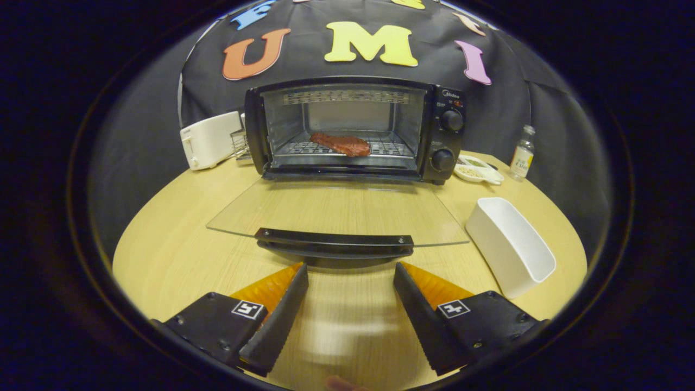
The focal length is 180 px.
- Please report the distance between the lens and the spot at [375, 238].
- Maybe 13.7 cm.
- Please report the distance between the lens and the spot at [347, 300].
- Maybe 12.6 cm.
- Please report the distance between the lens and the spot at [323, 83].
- Maybe 19.5 cm.
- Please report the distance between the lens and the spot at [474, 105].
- Maybe 50.8 cm.
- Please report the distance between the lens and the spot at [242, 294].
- Maybe 7.8 cm.
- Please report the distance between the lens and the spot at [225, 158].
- Maybe 43.2 cm.
